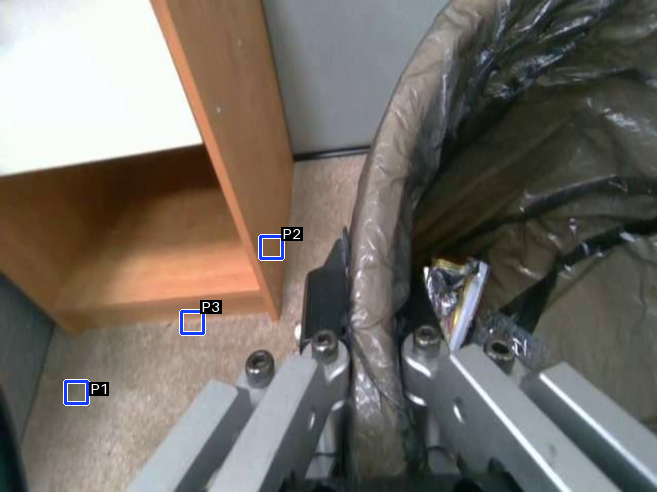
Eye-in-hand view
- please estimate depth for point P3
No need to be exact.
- Its depth is about 55 cm.
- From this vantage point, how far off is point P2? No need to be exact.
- About 49 cm.
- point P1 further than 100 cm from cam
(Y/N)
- N
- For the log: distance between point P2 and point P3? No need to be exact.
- Somewhere around 18 cm.
